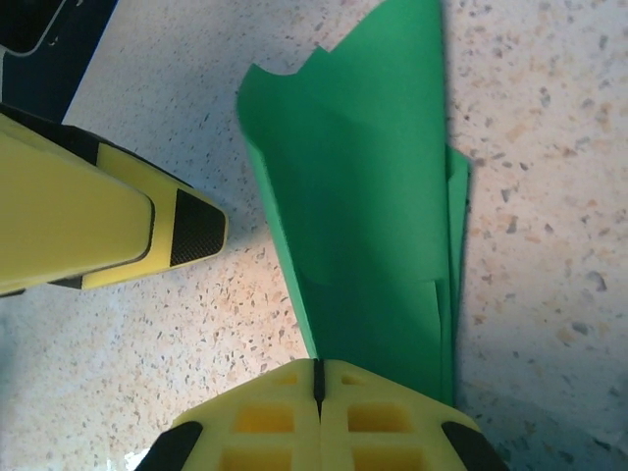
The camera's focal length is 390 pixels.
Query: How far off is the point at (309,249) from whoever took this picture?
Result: Approximately 125 millimetres
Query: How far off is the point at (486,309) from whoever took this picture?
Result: Approximately 94 millimetres
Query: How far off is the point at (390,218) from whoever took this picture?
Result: Approximately 116 millimetres
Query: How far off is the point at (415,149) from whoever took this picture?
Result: Approximately 117 millimetres
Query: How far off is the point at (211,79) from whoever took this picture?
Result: Approximately 235 millimetres
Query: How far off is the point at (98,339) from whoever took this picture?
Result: Approximately 235 millimetres
